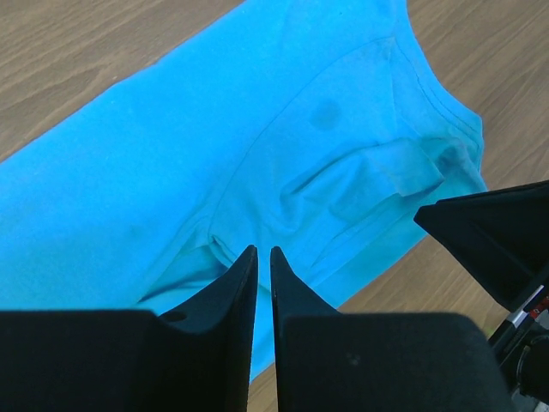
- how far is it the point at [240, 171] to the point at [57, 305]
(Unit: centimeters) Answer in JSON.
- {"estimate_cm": 13.4}
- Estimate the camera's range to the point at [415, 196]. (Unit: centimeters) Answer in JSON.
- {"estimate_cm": 25.7}
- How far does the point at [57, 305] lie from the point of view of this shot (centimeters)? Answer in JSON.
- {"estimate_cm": 19.2}
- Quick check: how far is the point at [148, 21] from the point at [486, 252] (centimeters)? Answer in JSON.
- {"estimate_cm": 23.9}
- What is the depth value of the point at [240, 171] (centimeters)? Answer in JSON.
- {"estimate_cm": 22.1}
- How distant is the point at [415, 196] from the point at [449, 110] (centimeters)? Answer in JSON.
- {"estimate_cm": 9.2}
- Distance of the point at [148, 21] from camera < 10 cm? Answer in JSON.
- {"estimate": false}
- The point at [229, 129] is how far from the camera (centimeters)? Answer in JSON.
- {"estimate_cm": 21.9}
